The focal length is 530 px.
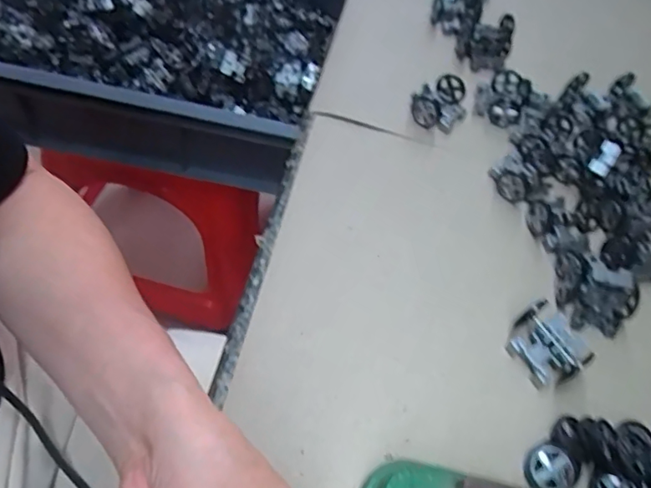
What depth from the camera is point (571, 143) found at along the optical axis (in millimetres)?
441

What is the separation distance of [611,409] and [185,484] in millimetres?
258

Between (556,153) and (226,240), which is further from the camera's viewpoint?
(226,240)

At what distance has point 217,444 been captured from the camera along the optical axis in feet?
0.74

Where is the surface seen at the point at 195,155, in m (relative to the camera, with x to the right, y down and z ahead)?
(-0.154, -0.106, 0.651)

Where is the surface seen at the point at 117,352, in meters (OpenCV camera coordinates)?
(-0.097, 0.051, 0.259)

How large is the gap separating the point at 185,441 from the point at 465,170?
0.988 ft

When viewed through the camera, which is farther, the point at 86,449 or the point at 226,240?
the point at 226,240

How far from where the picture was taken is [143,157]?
682 mm

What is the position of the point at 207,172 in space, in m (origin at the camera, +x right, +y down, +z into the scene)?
(-0.146, -0.089, 0.675)

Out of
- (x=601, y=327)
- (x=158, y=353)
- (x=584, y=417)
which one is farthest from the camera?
(x=601, y=327)

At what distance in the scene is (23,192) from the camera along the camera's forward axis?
1.085 ft

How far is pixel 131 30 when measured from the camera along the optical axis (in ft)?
2.33

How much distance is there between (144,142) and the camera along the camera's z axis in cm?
64.9

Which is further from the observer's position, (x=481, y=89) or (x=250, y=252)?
(x=250, y=252)

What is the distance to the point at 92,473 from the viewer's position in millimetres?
446

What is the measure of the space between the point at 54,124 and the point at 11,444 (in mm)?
395

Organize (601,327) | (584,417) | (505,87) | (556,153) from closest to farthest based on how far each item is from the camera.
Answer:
(584,417) → (601,327) → (556,153) → (505,87)

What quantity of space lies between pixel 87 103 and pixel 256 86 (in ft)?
0.70

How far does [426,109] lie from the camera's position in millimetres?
432

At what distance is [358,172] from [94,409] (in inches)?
10.78

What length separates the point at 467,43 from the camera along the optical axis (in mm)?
500
